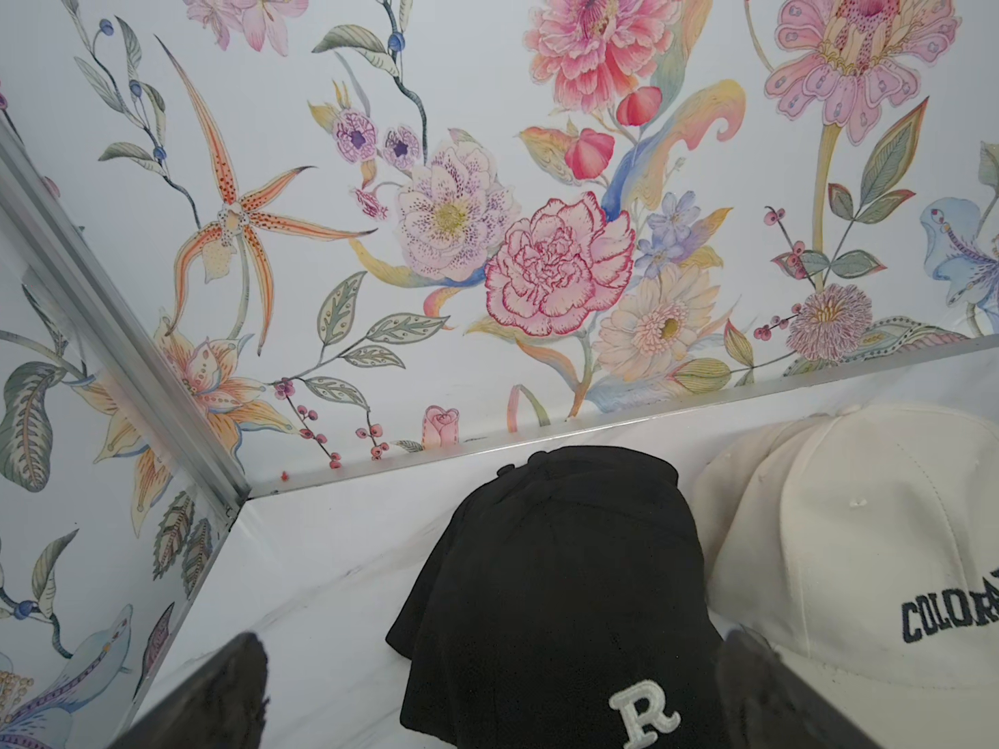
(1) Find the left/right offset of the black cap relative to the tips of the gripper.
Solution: Right 2.8 centimeters.
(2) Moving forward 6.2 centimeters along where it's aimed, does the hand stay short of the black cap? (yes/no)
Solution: Yes.
